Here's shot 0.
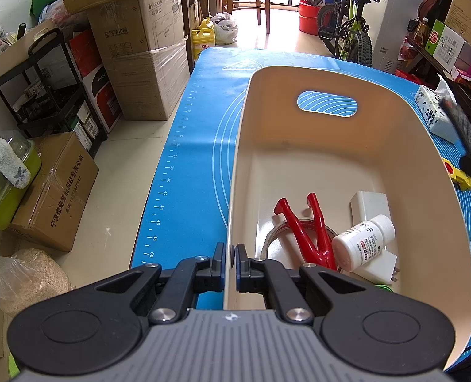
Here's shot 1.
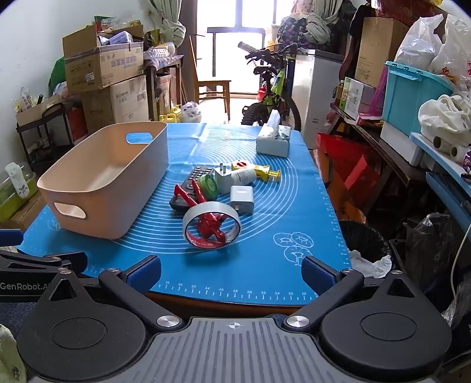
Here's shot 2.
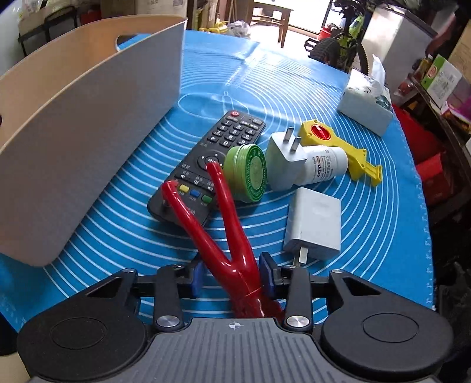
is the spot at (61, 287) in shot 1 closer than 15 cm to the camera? Yes.
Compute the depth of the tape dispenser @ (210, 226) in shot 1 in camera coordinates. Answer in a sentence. That's 34 cm.
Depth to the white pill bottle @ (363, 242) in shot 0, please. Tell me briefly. Estimated at 18 cm.
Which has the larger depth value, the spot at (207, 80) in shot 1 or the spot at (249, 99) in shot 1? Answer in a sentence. The spot at (249, 99) in shot 1 lies farther out.
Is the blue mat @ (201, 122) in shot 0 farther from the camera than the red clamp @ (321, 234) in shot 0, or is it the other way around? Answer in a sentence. That would be the blue mat.
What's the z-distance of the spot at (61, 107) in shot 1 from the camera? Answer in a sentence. That's 84 cm.
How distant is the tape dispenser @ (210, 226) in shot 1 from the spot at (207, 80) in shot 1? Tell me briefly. roughly 207 cm
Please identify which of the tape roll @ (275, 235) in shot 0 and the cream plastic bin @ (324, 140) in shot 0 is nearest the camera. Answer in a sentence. The tape roll is the nearer one.
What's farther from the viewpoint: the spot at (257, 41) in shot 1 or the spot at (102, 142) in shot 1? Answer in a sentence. I think the spot at (257, 41) in shot 1.
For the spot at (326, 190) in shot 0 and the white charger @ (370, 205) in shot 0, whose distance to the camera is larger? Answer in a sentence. The spot at (326, 190) in shot 0 is deeper.
